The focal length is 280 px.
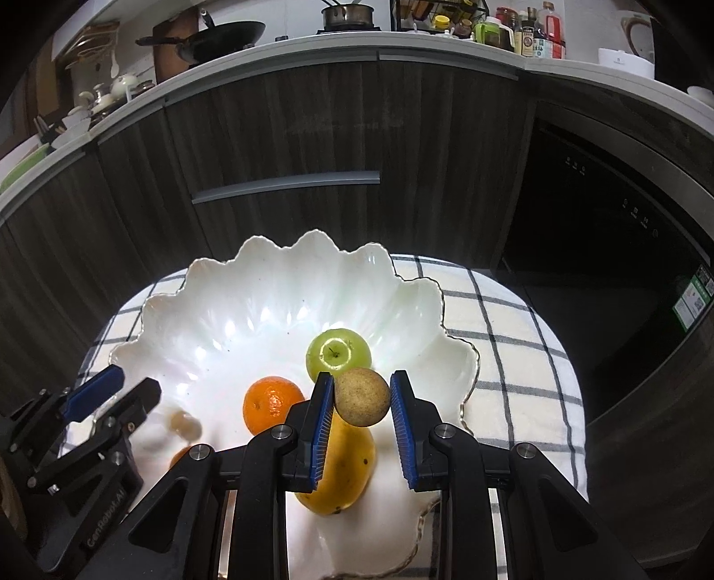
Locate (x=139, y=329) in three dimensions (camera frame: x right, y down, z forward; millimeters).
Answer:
(-286, 28, 269)

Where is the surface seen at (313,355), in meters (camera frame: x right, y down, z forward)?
(-0.033, 0.034, 0.188)

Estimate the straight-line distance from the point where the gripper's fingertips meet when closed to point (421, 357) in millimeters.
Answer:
77

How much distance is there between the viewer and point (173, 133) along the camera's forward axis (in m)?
0.531

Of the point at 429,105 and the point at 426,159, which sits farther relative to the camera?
the point at 426,159

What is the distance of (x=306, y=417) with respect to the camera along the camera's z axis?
8.7 cm

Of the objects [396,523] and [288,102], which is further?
[288,102]

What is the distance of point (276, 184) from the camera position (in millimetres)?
688

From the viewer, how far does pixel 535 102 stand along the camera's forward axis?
1.441 feet

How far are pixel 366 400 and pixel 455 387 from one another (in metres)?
0.075

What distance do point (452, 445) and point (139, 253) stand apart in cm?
123.3

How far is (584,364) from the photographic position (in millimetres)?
416

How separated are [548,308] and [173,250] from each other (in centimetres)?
121.3

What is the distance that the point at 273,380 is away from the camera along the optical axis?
0.572ft

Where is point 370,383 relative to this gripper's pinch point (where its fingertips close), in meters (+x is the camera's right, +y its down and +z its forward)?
(0.003, -0.005, -0.018)

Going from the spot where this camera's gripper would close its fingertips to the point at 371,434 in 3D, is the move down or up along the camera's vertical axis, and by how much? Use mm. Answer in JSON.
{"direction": "down", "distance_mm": 47}

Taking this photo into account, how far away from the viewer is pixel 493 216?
736 mm

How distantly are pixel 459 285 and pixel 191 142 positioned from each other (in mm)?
786

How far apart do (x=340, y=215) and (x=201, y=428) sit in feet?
2.263

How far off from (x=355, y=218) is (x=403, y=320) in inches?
24.55

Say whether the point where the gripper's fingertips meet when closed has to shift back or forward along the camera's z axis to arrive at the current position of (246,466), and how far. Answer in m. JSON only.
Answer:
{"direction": "back", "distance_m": 0.069}

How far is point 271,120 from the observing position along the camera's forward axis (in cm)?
55.2

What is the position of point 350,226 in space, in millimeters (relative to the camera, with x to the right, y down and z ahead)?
(-33, -239, 796)

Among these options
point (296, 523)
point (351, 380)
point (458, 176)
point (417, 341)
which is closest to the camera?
point (351, 380)

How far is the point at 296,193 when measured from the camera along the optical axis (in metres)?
0.714

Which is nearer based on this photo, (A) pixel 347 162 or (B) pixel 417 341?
(B) pixel 417 341

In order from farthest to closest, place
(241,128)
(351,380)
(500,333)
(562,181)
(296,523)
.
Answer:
1. (241,128)
2. (562,181)
3. (500,333)
4. (296,523)
5. (351,380)
